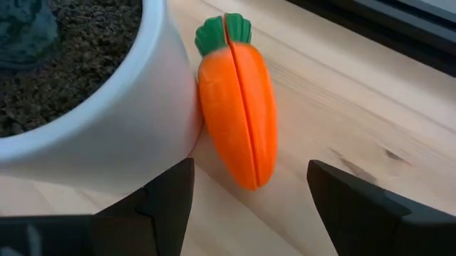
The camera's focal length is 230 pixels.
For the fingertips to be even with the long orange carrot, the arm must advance 0.6 centimetres.
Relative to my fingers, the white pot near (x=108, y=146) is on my left.
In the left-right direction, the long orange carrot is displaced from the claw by 0.6 centimetres left.
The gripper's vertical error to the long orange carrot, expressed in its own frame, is 3.4 centimetres up.
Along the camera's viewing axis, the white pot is 7.1 centimetres out.
